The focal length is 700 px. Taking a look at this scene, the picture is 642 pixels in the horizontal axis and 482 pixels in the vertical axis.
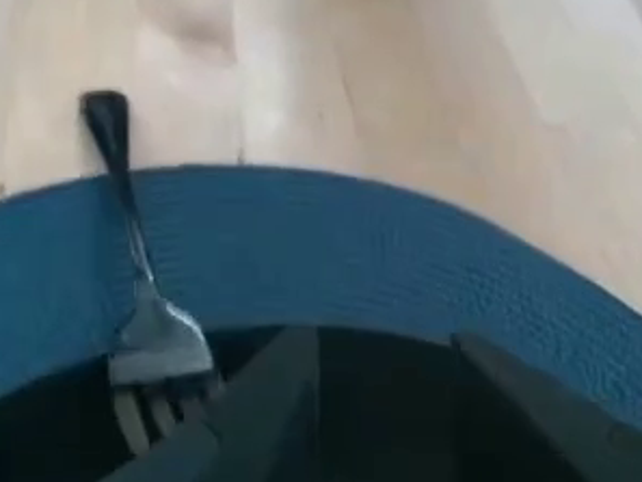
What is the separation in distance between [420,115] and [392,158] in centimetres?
4.0

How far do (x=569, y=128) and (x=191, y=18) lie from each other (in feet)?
0.701

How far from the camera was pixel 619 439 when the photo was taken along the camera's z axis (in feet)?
0.228

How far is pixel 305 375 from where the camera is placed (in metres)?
0.086

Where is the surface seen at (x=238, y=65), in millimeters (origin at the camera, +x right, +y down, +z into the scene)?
(-43, -91, 367)

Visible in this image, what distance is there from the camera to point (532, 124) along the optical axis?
14.65 inches

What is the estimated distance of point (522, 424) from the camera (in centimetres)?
7.5

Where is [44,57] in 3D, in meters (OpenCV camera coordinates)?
(-0.137, -0.091, 0.347)

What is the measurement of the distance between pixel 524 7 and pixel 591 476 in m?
0.436

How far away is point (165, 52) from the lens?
1.196 ft

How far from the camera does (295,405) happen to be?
77mm

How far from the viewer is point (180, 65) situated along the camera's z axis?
0.360 metres

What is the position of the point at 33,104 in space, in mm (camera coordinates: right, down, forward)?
(-133, -63, 324)

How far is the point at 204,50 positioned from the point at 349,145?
0.098 m

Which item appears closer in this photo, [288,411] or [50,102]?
[288,411]

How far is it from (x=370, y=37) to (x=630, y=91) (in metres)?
0.153

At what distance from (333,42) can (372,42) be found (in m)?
0.023

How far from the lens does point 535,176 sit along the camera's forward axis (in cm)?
34.5

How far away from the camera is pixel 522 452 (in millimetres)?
76
